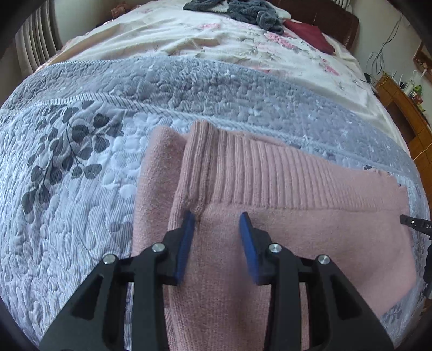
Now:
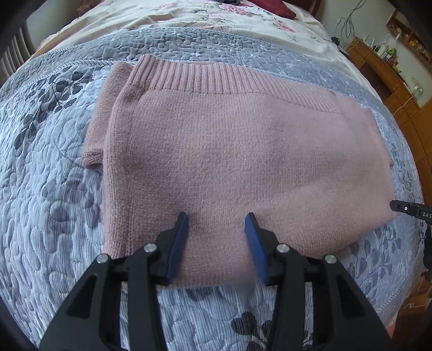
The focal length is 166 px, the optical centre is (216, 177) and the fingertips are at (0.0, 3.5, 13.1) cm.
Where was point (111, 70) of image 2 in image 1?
[154, 138]
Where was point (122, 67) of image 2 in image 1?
[171, 143]
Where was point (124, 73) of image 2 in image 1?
[173, 152]
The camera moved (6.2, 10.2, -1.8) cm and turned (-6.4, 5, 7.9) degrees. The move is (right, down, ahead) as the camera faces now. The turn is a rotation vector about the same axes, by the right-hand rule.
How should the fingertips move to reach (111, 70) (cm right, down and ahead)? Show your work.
In image 1: (154, 138)
Lens distortion: too large to triangulate
Depth: about 14.8 cm
Right of the camera: about -13.6 cm
Down from the camera: about -13.9 cm
From the fingertips = (right, down, depth) - fingertips = (-13.6, -13.9, 14.8) - (0.0, 3.5, 13.1) = (-13.6, -17.4, 1.7) cm
Would closing now pinch that exact spot? no
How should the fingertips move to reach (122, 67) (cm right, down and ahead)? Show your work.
In image 1: (171, 143)
Lens distortion: too large to triangulate
Depth: about 15.3 cm
Right of the camera: about -12.1 cm
Down from the camera: about -14.2 cm
From the fingertips = (right, down, depth) - fingertips = (-12.1, -14.2, 15.3) - (0.0, 3.5, 13.1) = (-12.1, -17.7, 2.2) cm
Would closing now pinch that exact spot? no
